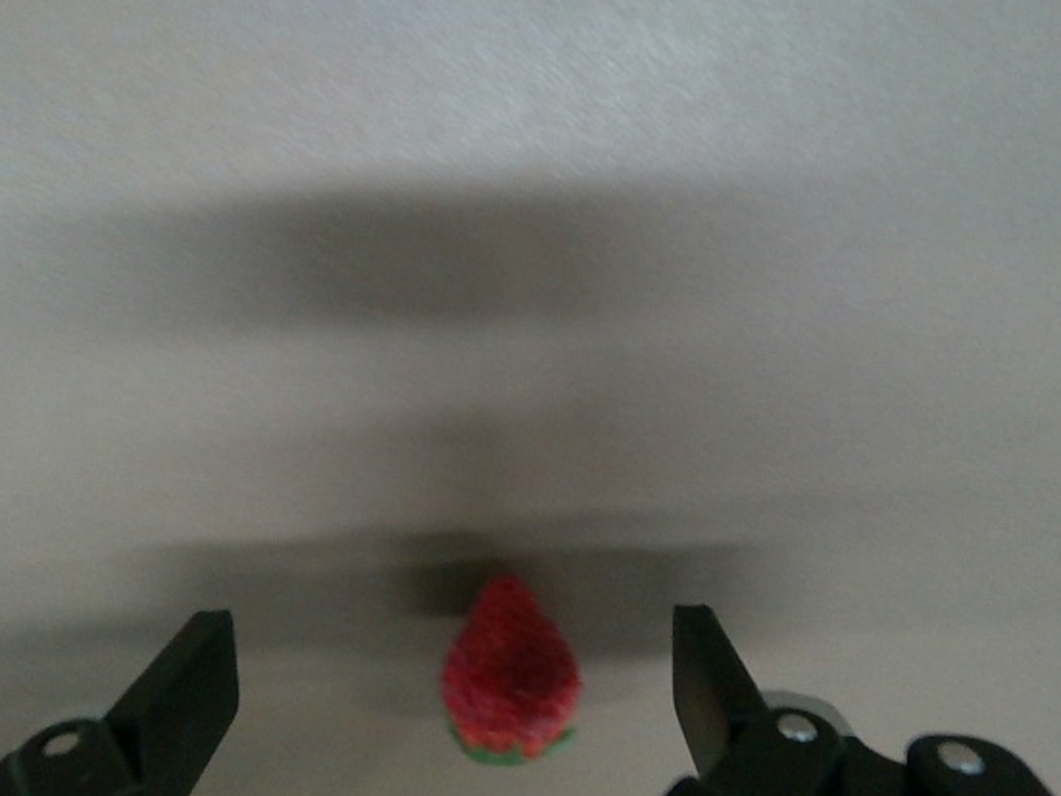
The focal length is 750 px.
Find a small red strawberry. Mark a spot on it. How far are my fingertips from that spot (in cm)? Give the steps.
Where the fingertips would meet: pixel (455, 620), depth ≈ 16.4 cm
Small red strawberry: pixel (510, 681), depth ≈ 15.7 cm
Forward = object depth − fingertip depth = 15.7 − 16.4 = -0.7 cm
Right of the fingertips ≈ 1.2 cm
Down from the fingertips ≈ 1.1 cm
Distance = √(forward² + right² + down²) = √((-0.7)² + 1.2² + 1.1²) = 1.8 cm
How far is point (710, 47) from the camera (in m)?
0.144
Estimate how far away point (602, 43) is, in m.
0.145
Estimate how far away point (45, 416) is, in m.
0.167
